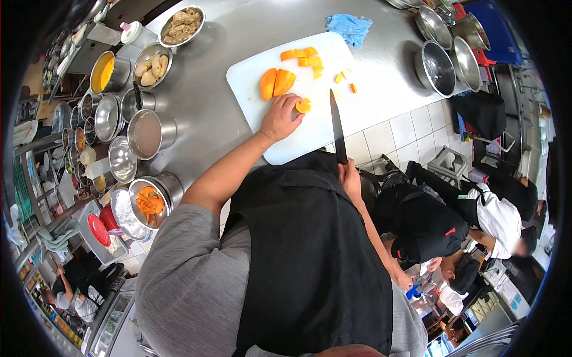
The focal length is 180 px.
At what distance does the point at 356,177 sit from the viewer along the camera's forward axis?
525mm

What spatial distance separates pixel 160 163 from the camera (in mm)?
546

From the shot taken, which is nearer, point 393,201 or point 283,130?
point 283,130

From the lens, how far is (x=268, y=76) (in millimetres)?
447

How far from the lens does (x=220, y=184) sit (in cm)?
38.1

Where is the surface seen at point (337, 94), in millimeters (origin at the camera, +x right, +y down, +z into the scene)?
(170, -267, 489)

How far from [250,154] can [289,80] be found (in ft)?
0.747

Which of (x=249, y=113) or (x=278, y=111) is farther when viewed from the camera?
(x=249, y=113)

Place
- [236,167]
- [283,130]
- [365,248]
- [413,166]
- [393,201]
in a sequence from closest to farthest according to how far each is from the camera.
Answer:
[365,248] < [236,167] < [283,130] < [393,201] < [413,166]

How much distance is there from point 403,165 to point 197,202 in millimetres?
1598

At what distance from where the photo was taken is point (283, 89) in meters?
0.462

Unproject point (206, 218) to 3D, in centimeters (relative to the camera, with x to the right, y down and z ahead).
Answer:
(-12.6, 6.0, 28.2)

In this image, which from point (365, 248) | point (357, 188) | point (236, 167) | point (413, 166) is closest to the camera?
point (365, 248)

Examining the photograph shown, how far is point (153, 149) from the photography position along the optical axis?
43.9 centimetres

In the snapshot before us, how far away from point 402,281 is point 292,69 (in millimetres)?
1106

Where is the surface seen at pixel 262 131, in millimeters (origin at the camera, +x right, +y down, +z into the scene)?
(-52, -133, 467)

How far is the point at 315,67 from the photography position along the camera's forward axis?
459mm

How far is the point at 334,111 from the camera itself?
471mm

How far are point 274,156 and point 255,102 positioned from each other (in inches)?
6.67

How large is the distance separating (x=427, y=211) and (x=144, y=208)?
1144 mm

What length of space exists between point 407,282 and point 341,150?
0.870 meters

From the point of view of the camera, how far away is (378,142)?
4.284 ft

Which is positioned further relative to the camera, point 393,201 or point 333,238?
point 393,201
